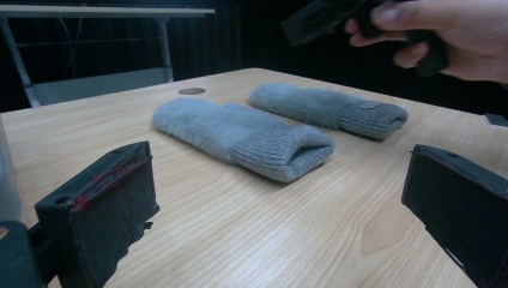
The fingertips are 7.6 cm off the table.
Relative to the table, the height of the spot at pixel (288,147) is 3.3 cm.
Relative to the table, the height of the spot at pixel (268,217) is 0.0 cm.
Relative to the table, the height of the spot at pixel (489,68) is 9.4 cm.
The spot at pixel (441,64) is 9.5 cm above the table.
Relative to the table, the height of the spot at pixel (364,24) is 12.5 cm.
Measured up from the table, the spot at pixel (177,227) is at 0.0 cm.
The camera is 13.3 cm above the table.
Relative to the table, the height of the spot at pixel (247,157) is 1.9 cm.
